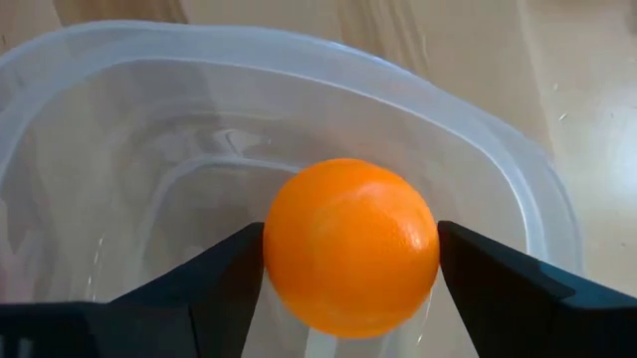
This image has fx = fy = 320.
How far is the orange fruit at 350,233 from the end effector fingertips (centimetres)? 2.5 cm
